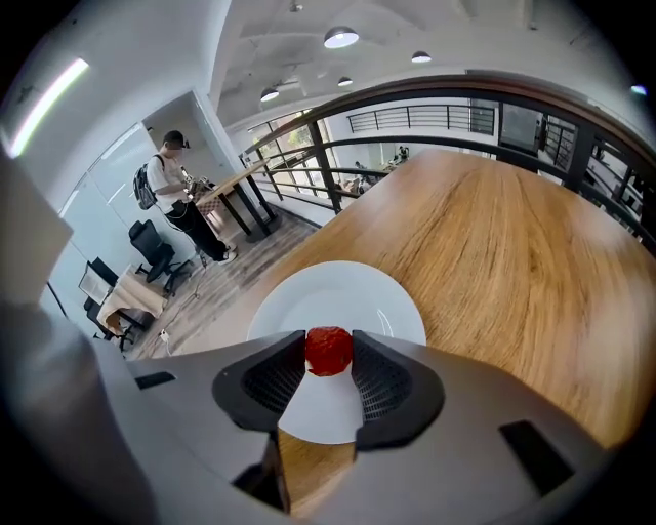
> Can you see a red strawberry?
Yes
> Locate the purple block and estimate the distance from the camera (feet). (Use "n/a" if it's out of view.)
n/a
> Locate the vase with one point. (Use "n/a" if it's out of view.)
n/a
